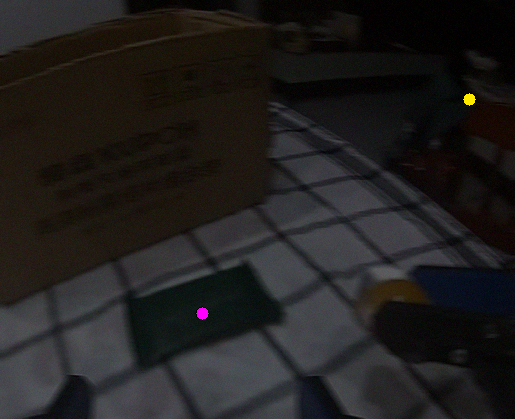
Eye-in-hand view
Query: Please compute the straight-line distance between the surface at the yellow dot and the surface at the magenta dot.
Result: 480 millimeters
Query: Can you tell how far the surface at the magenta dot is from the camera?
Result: 210 millimeters
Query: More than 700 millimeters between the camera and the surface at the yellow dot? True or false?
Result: false
